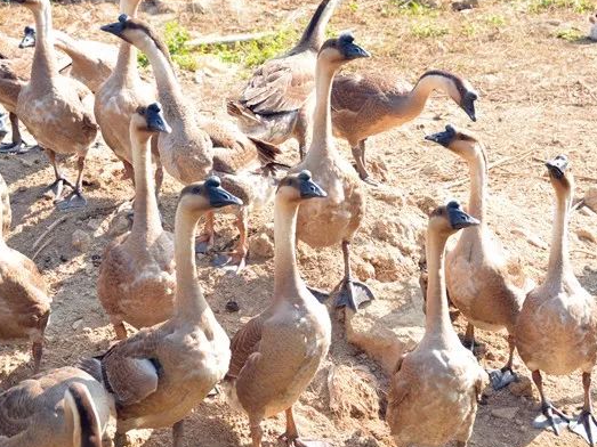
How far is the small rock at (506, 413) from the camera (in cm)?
734.8
